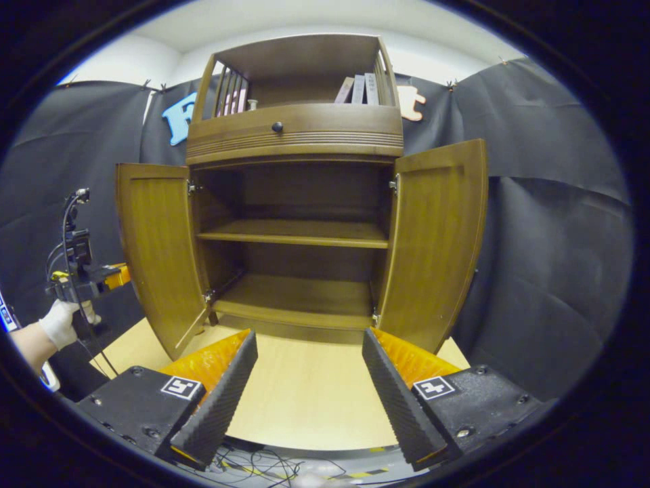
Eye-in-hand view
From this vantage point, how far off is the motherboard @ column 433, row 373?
I can't tell, because I don't see any motherboard.

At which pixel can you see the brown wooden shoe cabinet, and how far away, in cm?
column 294, row 129, 43.4 centimetres

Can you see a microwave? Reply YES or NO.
NO

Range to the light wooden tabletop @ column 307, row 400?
The light wooden tabletop @ column 307, row 400 is at a depth of 40.5 centimetres.

